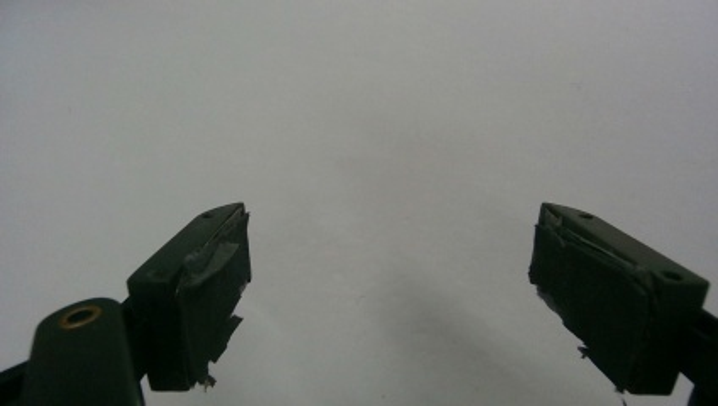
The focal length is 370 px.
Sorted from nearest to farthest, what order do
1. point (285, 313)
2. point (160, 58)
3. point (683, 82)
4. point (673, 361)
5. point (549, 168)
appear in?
point (673, 361), point (285, 313), point (549, 168), point (683, 82), point (160, 58)

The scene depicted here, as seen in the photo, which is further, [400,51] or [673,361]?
[400,51]

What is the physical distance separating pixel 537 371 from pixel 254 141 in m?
0.161

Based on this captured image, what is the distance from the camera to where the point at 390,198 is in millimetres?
169

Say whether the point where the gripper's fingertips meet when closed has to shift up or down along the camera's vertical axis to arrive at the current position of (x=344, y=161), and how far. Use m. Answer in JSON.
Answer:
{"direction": "up", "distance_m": 0.027}

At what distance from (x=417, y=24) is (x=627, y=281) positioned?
212 millimetres

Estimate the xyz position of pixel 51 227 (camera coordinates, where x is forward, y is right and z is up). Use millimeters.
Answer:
(172, -145, -12)

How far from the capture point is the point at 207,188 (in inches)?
7.03

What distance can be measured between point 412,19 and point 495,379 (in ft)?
0.695

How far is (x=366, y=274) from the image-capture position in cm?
15.1

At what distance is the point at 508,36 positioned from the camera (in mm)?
223

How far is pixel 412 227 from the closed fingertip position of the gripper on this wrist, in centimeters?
5.1

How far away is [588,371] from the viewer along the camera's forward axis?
128 mm

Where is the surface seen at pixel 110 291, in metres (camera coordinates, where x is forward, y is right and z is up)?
(0.155, -0.105, -0.038)

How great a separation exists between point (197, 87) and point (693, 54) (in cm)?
28.4

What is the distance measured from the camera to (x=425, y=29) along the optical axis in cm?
23.1

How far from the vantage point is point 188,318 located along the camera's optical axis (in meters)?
0.066

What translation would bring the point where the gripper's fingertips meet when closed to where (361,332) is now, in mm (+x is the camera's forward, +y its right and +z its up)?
(27, -8, -43)

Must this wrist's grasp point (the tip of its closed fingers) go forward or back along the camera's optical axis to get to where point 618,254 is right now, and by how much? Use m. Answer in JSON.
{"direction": "back", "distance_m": 0.043}

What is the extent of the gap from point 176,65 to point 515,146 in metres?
0.204

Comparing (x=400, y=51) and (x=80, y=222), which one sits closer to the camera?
(x=80, y=222)

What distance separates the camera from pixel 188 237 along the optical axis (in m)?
0.078

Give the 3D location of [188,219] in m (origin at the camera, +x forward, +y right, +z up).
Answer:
(0.171, -0.079, -0.008)

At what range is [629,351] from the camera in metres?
0.067

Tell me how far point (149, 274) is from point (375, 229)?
10.7 centimetres

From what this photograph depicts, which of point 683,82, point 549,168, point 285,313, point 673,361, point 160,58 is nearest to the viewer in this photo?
point 673,361
